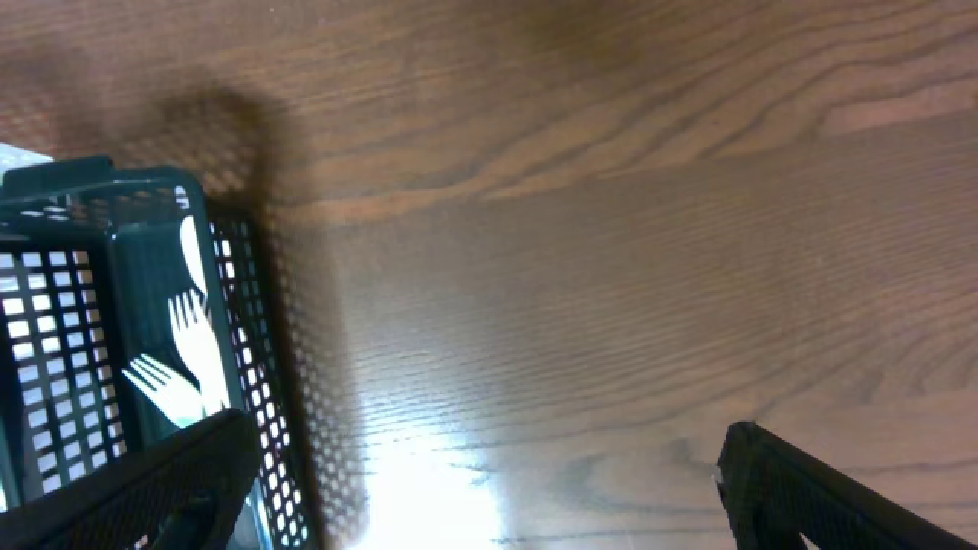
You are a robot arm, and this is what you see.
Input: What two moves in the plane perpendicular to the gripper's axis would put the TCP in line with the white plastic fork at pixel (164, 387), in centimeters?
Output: 20.7 cm to the left / 12.7 cm down
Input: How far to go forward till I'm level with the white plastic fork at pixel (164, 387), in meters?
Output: 0.184 m
